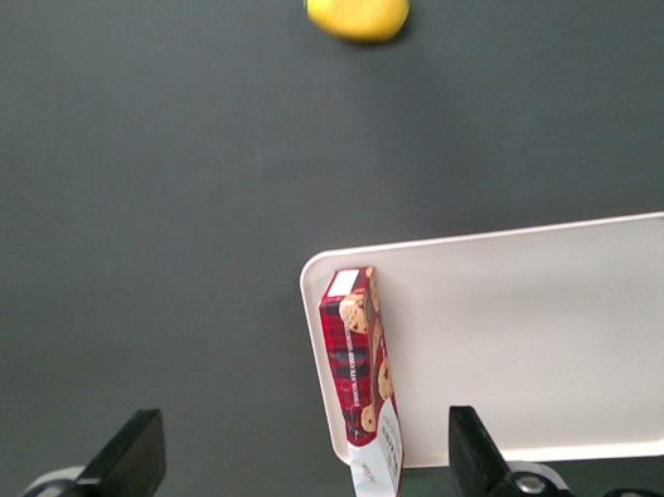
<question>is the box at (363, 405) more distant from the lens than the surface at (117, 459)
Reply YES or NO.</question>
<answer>YES</answer>
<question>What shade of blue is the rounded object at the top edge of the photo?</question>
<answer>It isn't blue; it is yellow.</answer>
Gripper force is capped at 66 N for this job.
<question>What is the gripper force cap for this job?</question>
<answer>66 N</answer>
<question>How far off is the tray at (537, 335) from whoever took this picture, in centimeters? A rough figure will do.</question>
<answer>approx. 49 cm</answer>
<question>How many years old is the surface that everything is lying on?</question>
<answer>The photo can't show how old the surface is.</answer>
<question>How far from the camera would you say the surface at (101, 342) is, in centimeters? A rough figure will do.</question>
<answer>approx. 57 cm</answer>
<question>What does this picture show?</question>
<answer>A red tartan cookie box rests on the edge of a pale tray on a dark grey surface, with a yellow rounded object at the top and black gripper fingers at the bottom.</answer>
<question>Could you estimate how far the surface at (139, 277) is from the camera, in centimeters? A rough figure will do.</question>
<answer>approx. 54 cm</answer>
